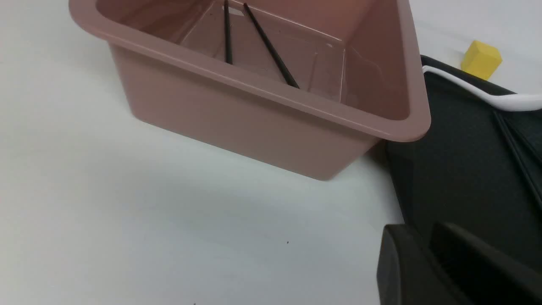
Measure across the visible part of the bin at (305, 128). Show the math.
True size ≈ 20.1 cm
Opposite edges: (124, 90), (424, 90)
Apparent size = 424 − 124 = 300 px
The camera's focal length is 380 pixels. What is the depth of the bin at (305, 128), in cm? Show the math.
Distance = focal length × true size / apparent size = 380 × 20.1 / 300 = 25.5 cm
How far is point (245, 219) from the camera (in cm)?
25.7
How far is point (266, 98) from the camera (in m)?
0.215
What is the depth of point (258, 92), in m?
0.213
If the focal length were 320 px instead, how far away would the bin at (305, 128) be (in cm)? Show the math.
Distance = focal length × true size / apparent size = 320 × 20.1 / 300 = 21.4 cm
